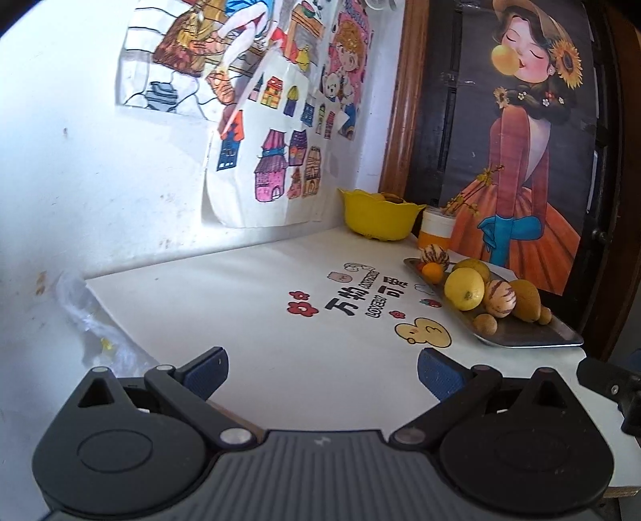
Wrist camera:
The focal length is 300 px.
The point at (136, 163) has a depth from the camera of 22.2 cm.
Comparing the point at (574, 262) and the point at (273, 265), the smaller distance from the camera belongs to the point at (273, 265).
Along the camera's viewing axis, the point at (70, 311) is 15.7 cm out.
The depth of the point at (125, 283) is 20.3 cm.
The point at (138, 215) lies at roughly 24.3 cm from the camera.
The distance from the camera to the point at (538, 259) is 87.9 cm.
